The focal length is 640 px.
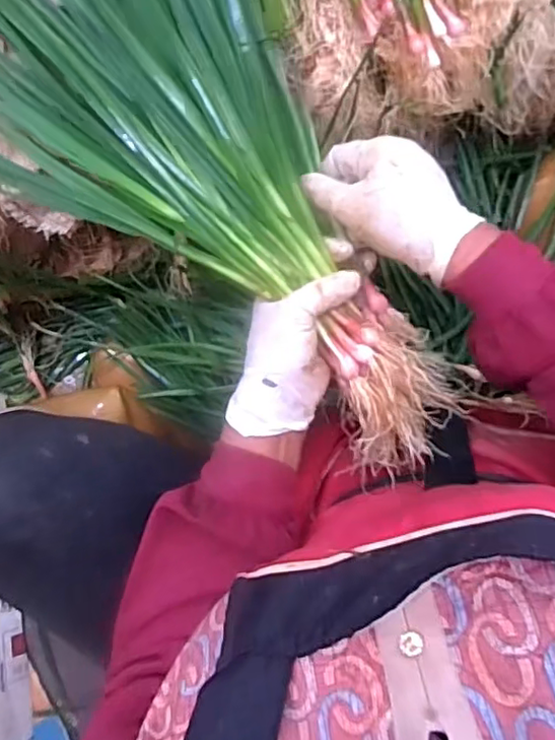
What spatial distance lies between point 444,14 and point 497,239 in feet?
0.807

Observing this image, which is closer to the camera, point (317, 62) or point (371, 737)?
point (371, 737)

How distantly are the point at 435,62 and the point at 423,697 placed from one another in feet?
1.539

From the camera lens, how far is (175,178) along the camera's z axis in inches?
17.53

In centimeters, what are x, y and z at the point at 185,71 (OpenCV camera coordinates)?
(-6.6, -21.5, 43.5)

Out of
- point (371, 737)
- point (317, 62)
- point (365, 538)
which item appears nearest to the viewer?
point (371, 737)

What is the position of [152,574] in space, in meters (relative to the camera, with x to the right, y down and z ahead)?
(-0.080, 0.128, 0.414)

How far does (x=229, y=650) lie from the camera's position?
29.2 centimetres

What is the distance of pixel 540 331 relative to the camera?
0.384m

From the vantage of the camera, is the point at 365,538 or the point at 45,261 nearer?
the point at 365,538

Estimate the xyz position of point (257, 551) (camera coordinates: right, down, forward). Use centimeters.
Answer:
(-1.4, 11.5, 42.1)

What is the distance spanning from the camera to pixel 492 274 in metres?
0.397

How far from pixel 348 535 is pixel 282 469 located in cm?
12.1

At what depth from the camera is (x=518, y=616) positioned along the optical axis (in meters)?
0.257

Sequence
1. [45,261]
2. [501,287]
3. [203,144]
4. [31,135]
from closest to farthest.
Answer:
[501,287]
[203,144]
[31,135]
[45,261]

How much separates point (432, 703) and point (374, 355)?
230 millimetres

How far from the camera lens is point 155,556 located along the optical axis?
0.414m

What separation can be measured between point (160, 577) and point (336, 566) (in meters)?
0.149

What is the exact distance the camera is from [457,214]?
0.417 metres

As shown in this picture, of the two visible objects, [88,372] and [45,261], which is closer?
[45,261]

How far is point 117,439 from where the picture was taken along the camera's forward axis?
1.443ft

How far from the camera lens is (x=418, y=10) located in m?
0.507

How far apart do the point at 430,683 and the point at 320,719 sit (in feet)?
0.150
